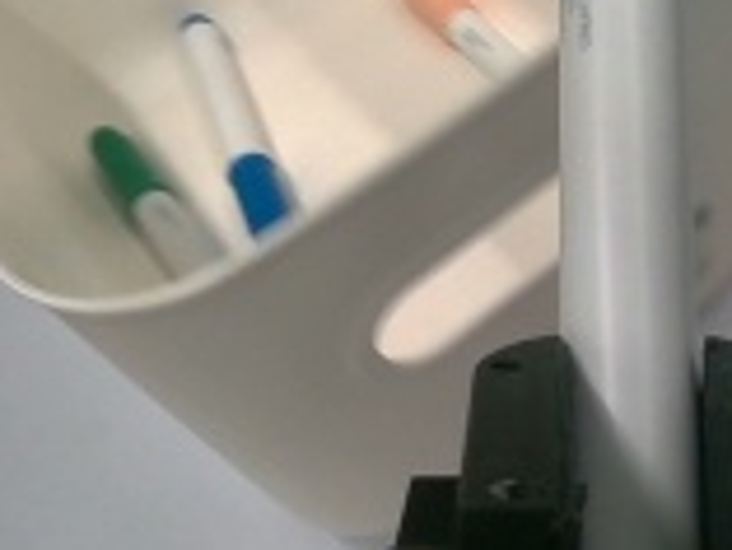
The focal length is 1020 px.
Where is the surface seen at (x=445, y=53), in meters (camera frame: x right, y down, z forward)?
(0.031, -0.083, 0.389)

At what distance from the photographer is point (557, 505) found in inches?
2.82

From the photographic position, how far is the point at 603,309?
106mm

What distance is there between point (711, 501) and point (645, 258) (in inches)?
1.16

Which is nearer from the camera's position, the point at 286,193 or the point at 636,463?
the point at 636,463

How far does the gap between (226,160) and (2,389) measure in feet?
0.365

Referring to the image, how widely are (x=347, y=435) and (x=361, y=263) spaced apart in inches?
2.32

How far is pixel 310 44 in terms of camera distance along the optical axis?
411 millimetres

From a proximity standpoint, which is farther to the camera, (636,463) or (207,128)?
(207,128)

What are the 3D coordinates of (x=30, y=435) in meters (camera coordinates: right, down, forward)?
(-0.110, 0.054, 0.357)

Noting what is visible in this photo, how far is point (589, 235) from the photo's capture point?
0.113 m

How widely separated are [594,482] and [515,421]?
1.4cm

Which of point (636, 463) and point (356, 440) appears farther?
point (356, 440)

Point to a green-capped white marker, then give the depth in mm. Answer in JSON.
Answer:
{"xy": [627, 207], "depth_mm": 111}

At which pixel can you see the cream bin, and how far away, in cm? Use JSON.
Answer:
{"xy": [314, 356], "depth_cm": 20.4}

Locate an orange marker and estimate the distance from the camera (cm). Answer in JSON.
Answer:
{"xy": [449, 6], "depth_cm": 38.1}

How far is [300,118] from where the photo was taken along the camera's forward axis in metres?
0.394

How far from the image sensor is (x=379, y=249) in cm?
19.0

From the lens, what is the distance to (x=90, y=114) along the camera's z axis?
409 mm

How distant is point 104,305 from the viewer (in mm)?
177
